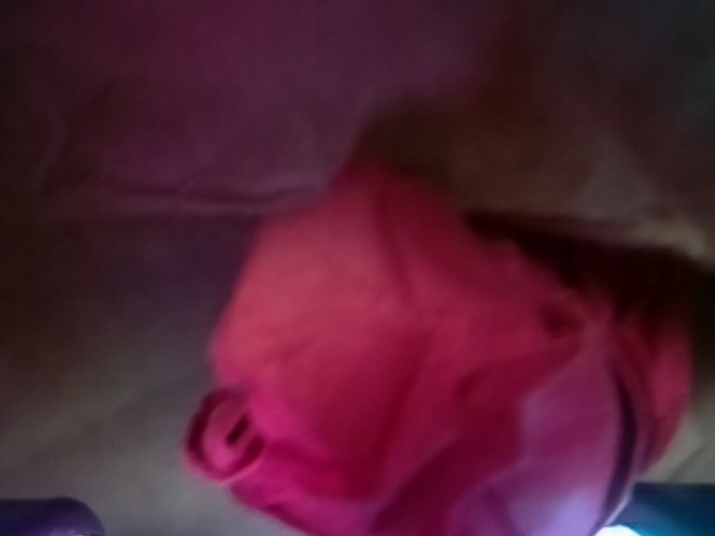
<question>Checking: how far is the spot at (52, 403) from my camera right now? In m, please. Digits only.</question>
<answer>0.082</answer>
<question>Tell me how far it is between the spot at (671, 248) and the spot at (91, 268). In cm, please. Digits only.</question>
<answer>8.3</answer>
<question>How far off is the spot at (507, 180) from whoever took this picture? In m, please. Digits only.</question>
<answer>0.084</answer>
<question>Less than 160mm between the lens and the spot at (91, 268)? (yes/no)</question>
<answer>yes</answer>
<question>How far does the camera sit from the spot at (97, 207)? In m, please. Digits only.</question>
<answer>0.084</answer>
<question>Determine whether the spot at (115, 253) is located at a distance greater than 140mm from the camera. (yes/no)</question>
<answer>no</answer>
